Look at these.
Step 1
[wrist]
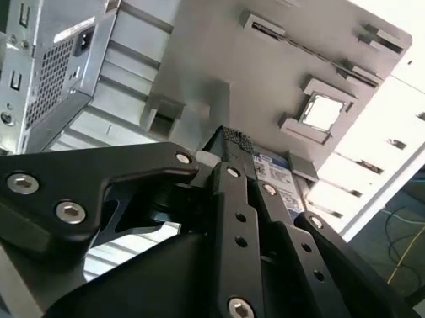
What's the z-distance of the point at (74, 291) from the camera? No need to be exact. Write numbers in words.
six centimetres

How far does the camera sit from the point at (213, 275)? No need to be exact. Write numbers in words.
seven centimetres

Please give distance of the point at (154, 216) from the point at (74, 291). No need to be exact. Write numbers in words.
five centimetres

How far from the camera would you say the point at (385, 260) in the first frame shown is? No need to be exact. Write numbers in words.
one hundred sixty-four centimetres

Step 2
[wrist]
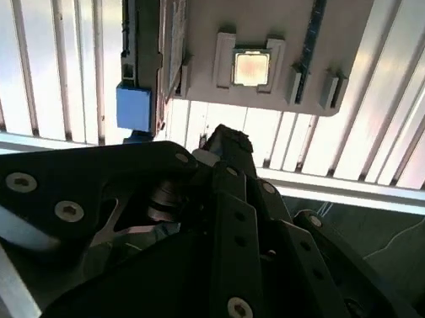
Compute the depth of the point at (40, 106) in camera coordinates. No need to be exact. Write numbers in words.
thirty-eight centimetres

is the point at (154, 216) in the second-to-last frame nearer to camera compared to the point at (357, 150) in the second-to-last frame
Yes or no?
yes

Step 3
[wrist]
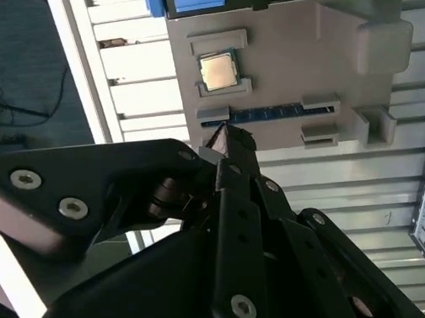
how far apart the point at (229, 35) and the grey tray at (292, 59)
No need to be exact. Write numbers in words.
seven centimetres

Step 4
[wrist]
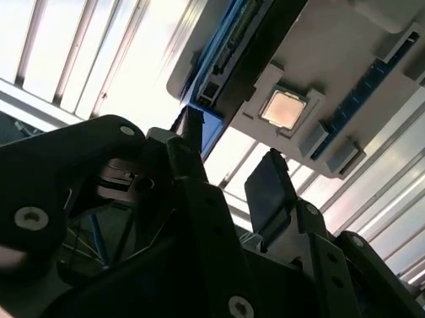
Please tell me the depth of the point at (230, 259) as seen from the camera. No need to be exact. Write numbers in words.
eight centimetres

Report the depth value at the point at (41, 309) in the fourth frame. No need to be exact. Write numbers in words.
six centimetres

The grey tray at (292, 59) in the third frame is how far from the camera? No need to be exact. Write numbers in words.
thirty-three centimetres

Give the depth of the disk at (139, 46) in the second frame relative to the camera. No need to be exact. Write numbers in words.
nineteen centimetres

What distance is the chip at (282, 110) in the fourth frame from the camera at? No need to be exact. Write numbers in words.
thirty-two centimetres

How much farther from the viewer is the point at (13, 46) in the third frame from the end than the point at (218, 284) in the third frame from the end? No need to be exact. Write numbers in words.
twenty-eight centimetres

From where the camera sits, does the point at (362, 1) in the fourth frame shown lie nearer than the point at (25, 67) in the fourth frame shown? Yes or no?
yes

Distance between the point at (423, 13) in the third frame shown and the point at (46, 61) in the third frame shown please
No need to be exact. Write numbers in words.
one hundred twenty centimetres

